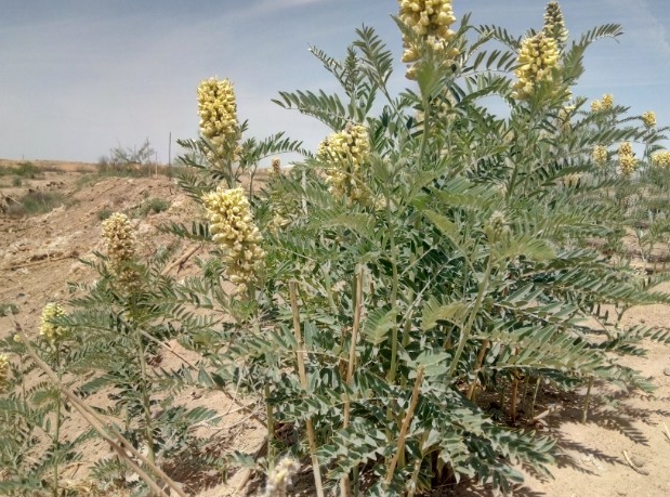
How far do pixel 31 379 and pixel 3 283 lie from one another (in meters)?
5.82

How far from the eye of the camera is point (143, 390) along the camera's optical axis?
10.1 ft

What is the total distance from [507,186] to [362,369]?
3.75ft

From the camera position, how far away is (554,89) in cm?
196

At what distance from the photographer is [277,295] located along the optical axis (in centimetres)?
301

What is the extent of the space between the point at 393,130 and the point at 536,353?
1.16 meters

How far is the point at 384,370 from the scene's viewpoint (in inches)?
89.7

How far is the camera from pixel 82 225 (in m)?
13.9

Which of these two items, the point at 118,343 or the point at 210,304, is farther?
the point at 118,343

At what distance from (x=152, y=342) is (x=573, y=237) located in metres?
2.56

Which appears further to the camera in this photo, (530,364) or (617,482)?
(617,482)

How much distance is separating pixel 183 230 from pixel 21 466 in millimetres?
2566

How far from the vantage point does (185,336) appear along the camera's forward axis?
289 centimetres

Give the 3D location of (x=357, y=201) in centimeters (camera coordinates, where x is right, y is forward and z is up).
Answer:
(10, 217, 19)

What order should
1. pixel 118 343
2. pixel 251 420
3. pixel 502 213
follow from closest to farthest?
pixel 502 213, pixel 118 343, pixel 251 420

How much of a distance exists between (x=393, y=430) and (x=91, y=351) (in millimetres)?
2295

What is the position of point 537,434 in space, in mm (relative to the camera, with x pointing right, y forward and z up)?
(1153, 2971, -1057)

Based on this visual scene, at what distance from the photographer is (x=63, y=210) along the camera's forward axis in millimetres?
16715

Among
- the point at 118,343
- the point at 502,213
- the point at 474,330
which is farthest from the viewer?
the point at 118,343

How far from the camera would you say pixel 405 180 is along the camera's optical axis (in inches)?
78.5

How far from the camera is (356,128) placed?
6.83 ft

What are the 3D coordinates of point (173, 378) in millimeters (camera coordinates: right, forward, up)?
(-817, 2711, -658)

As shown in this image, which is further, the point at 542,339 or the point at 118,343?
the point at 118,343
